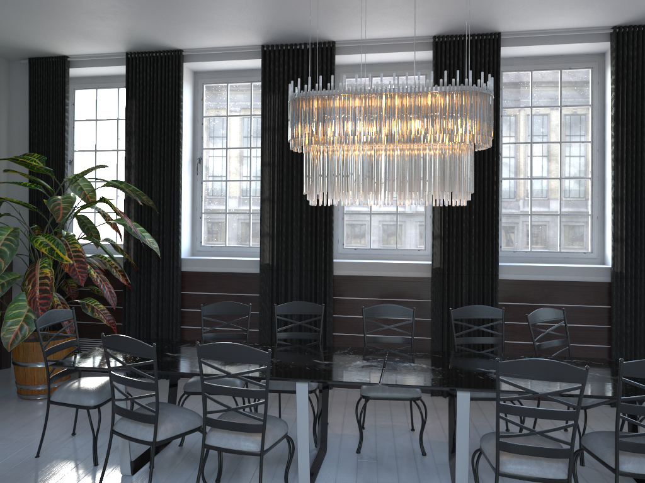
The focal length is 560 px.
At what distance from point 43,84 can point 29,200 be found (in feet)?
4.07

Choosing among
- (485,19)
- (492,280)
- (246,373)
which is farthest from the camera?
(492,280)

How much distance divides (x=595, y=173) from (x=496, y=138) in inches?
41.7

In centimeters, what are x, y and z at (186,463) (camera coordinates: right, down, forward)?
(-88, 159, 363)

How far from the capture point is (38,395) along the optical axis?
488 cm

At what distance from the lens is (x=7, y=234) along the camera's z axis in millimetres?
4613

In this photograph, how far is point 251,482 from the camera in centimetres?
336

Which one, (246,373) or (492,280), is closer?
(246,373)

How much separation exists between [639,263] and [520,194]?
118 cm

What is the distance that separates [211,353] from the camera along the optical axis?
2.87 meters

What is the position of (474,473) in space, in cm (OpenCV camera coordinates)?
(82, 138, 303)

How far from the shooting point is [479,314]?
14.0 feet

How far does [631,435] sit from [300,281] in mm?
3230

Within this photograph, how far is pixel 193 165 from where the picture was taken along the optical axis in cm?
600

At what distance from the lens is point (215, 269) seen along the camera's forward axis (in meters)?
5.58

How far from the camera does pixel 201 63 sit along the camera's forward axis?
5682 millimetres

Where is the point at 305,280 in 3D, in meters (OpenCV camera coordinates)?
(-0.16, 0.59, 5.36)

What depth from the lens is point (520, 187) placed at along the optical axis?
5.39 metres

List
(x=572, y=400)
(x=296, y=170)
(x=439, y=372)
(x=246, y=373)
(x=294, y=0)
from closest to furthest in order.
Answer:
(x=246, y=373)
(x=439, y=372)
(x=572, y=400)
(x=294, y=0)
(x=296, y=170)

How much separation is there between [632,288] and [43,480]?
4.68m

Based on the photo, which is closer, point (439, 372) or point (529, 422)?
point (439, 372)

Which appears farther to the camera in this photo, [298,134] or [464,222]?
[464,222]

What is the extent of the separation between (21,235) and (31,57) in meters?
1.90
